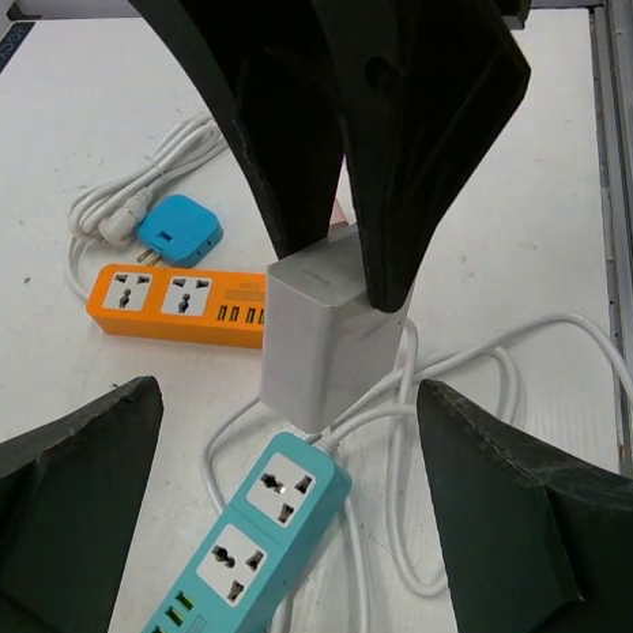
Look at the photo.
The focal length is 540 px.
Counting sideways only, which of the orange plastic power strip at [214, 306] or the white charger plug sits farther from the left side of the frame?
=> The white charger plug
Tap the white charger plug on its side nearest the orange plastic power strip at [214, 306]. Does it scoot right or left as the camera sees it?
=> Right
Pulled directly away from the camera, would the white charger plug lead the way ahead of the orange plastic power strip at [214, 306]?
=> No
